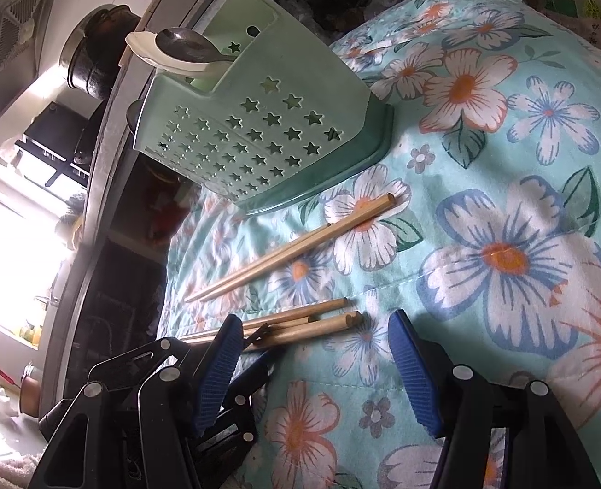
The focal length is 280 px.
> Find the depth of point x=489, y=359. I need it in cm. Reply in plain English.
7.7cm from the camera.
> Find the depth of point x=439, y=269. I need it in cm. Reply in plain English.
10.9cm from the camera.
> Find the depth of point x=378, y=135. I need it in cm. Reply in plain English.
16.7cm from the camera.
> Find the depth of point x=167, y=293. I need it in cm. Reply in plain English.
43.6cm from the camera.
> Find the depth of point x=229, y=118. I need it in cm. Reply in plain English.
16.1cm from the camera.
> Find the depth of point x=194, y=322. I need it in cm. Reply in plain English.
29.6cm from the camera.
> What's the straight distance from point x=194, y=322 over to point x=246, y=431, in cm? Reply in plain English.
roughly 16.9cm
> distance from camera to point x=246, y=431, in cm? Reply in plain English.
The camera is 15.3cm from point x=246, y=431.
